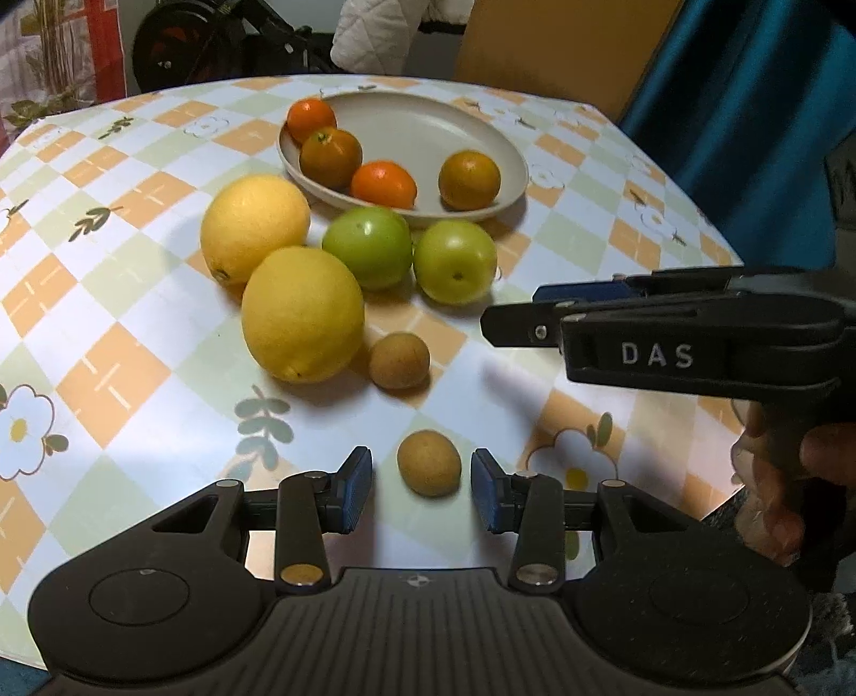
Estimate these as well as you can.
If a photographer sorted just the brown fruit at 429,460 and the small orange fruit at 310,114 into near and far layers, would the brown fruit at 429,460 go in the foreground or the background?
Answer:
The foreground.
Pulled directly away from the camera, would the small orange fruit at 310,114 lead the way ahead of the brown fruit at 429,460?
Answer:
Yes.
